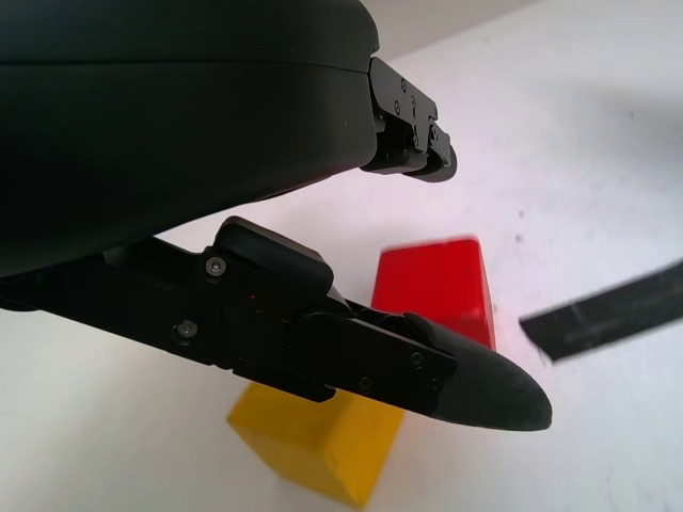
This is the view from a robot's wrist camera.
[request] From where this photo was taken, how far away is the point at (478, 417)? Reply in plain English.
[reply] The depth is 100 mm.
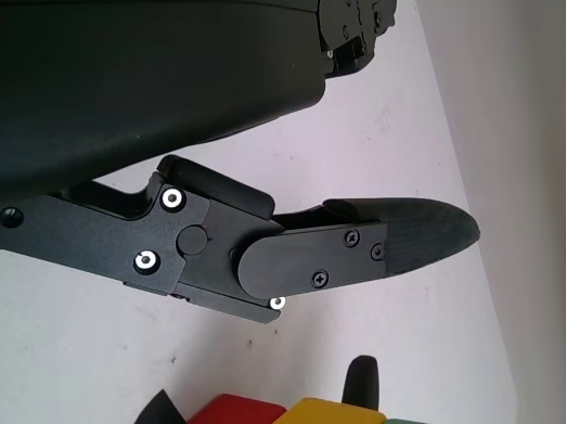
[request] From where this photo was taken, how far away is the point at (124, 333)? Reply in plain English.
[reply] The depth is 188 mm.
